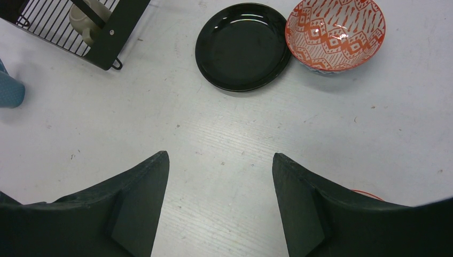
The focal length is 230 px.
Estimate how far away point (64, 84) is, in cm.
43.8
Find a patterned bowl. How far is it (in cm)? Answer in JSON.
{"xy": [335, 28], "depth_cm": 33.1}
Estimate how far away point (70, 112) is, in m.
0.421
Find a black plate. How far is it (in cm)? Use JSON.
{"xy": [242, 53], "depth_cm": 36.4}
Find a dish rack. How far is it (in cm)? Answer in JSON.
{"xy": [38, 16], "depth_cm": 48.4}
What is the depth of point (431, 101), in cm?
29.8
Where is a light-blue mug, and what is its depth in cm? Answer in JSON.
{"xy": [12, 87], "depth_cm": 42.7}
